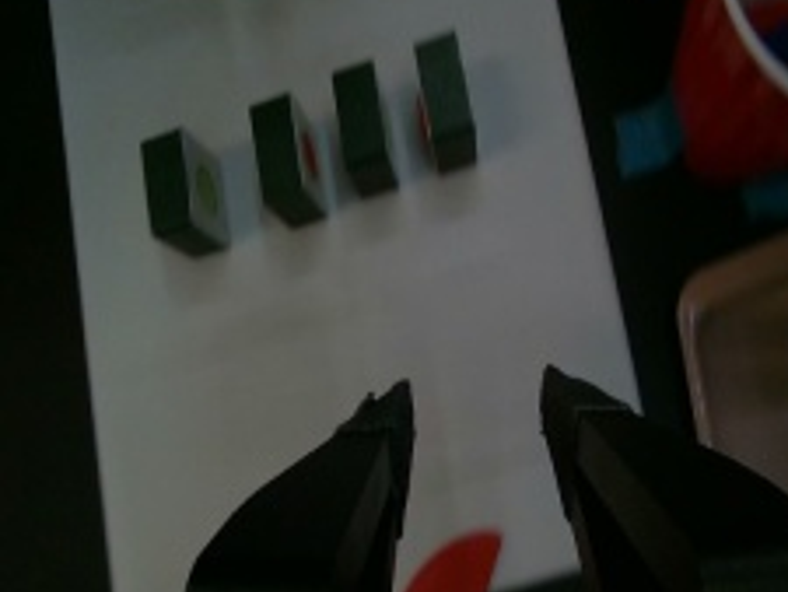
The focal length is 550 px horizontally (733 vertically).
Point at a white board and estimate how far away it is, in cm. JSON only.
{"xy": [211, 376], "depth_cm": 27.8}
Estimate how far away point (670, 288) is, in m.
0.263
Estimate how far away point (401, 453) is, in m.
0.131
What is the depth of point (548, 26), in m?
0.279
